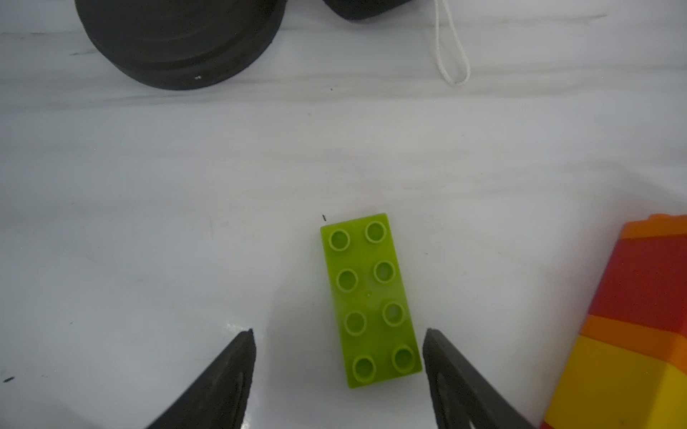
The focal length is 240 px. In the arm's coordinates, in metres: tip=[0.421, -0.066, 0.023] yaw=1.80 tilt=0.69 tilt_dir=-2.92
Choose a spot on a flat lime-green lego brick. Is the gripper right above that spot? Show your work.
Flat lime-green lego brick: pixel (369, 300)
Spot straight below the gripper: (340, 342)
Offset right in the image ≈ 0.013 m
Offset up in the image ≈ 0.015 m
Image right, in the arm's axes = (cos(yaw), sin(yaw)) = (cos(1.80), sin(1.80)) = (-0.227, 0.974)
Image up, in the arm's axes = (-sin(yaw), cos(yaw)) = (-0.974, -0.227)
Move = offset right × image right + offset up × image up = 0.013 × (-0.227, 0.974) + 0.015 × (-0.974, -0.227) = (-0.018, 0.009) m
Target = tip + move = (0.421, -0.066) + (-0.018, 0.009) = (0.403, -0.057) m
Distance to move = √((-0.018)² + 0.009²) = 0.02012 m
Lined up (within 0.02 m)? 0.02012 ≥ 0.02, so no
